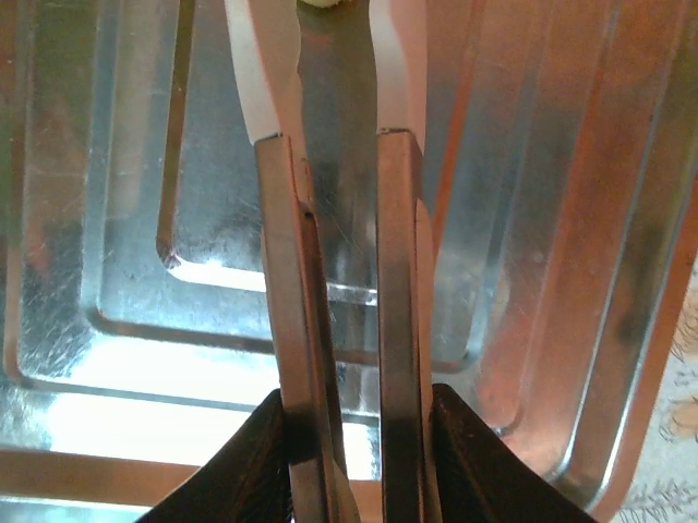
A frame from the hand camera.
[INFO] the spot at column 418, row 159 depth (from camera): 0.083 meters
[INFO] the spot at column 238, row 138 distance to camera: 0.130 meters
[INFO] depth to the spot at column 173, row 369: 0.140 meters
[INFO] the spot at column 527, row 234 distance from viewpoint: 0.143 meters
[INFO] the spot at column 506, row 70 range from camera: 0.134 meters
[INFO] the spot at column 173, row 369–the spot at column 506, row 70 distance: 0.145 meters
